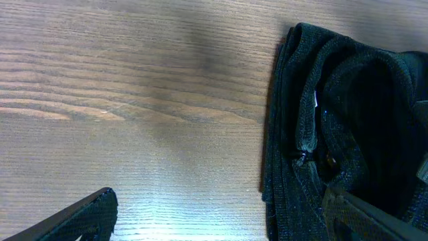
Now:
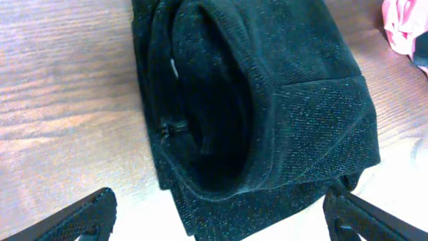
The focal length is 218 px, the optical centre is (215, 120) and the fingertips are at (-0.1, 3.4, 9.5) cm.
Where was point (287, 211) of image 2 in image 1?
out of view
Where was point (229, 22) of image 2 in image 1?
[406, 79]
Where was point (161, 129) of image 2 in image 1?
[300, 151]
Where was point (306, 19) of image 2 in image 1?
out of view
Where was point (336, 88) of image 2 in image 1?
out of view
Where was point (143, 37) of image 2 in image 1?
[300, 64]
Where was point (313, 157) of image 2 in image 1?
out of view
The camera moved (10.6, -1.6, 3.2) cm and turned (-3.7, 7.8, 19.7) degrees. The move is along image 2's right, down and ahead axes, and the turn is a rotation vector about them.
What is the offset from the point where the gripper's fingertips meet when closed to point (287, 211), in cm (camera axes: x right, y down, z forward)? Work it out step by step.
Same point in image 1: out of view, so can't triangulate
Depth by eye ~ 27.1 cm
Right of the camera = (x - centre x) * depth / focal length = (287 - 215) * 27.1 / 218 = 9.0 cm
Down from the camera = (y - centre y) * depth / focal length = (211 - 120) * 27.1 / 218 = 11.3 cm
Offset = (right, down, depth) - fingertips = (9.0, 11.3, 27.1) - (-0.1, 3.4, 9.5) = (9.1, 7.9, 17.6) cm
Would the fingertips close on that exact spot? no
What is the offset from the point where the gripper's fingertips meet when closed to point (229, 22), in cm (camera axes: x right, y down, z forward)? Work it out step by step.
Same point in image 1: (406, 79)
Lens distortion: small
Corrected for the turn = (406, 79) rotated by (3.7, -7.8, -19.7) degrees = (338, 16)
Shift in x = 338 - 229 = 109 px
Pixels from centre = 338 - 215 = 123 px
Depth = (focal length * move right - pixels from centre * move ahead) / shift = (218 * 10.6 - 123 * 3.2) / 109 = (2310.8 - 393.6) / 109 = 1917.2 / 109 = 17.6 cm
Right of the camera = (x - centre x) * depth / focal length = (229 - 215) * 17.6 / 218 = 1.1 cm
Down from the camera = (y - centre y) * depth / focal length = (22 - 120) * 17.6 / 218 = -7.9 cm
Offset = (right, down, depth) - fingertips = (1.1, -7.9, 17.6) - (-0.1, 3.4, 9.5) = (1.2, -11.3, 8.1) cm
Would the fingertips close on that exact spot? no
